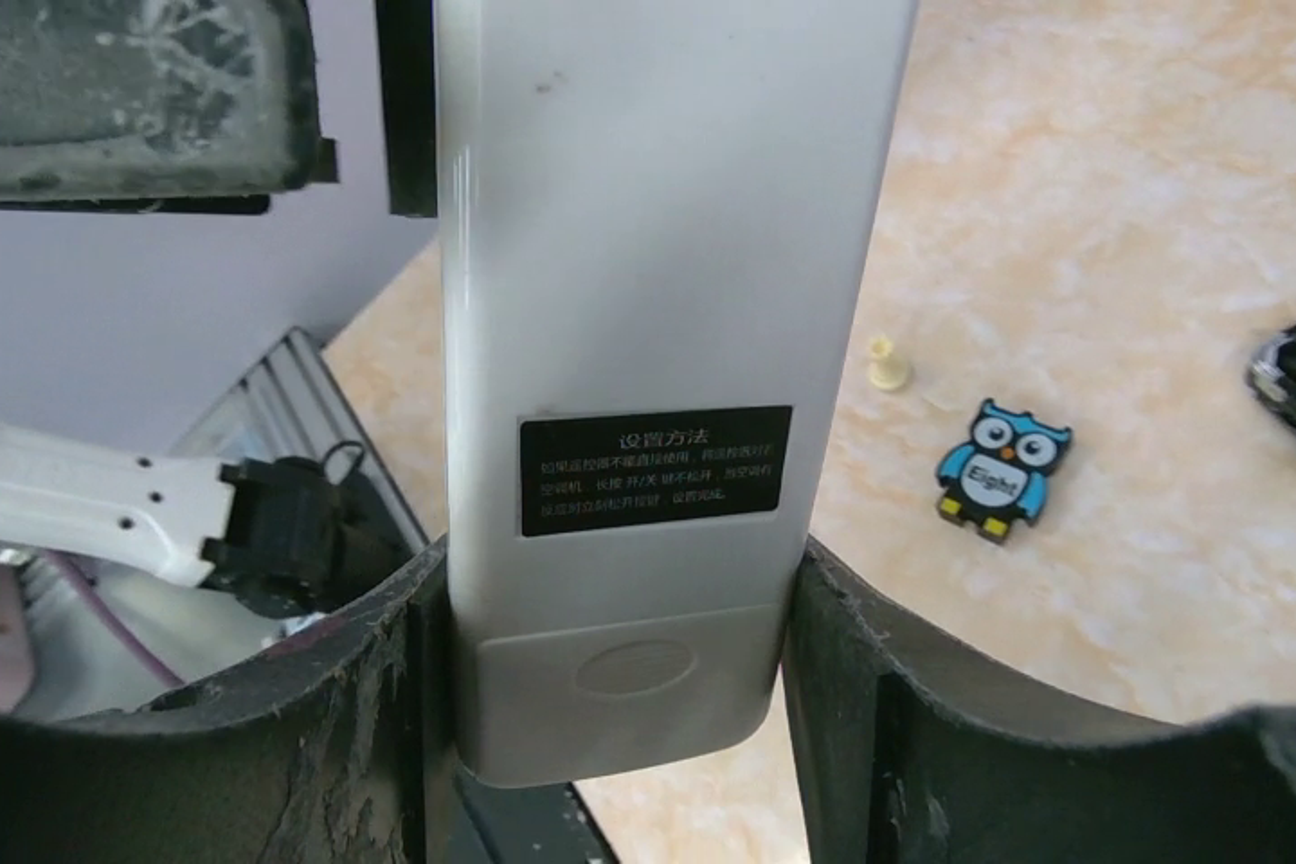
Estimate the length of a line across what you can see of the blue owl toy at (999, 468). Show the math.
True size ≈ 6.4 cm
Edges: (975, 524), (1022, 415)
Size in the image = sqrt((1022 - 975)^2 + (524 - 415)^2) = 119 px
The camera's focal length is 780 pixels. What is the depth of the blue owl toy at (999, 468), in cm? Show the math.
Distance from the camera = focal length * true size / size in the image = 780 * 6.4 / 119 = 41.9 cm
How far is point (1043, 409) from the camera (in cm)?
42.7
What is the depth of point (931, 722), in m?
0.067
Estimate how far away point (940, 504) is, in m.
0.413
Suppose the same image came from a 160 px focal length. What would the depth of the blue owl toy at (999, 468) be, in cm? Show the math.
Distance from the camera = focal length * true size / size in the image = 160 * 6.4 / 119 = 8.6 cm
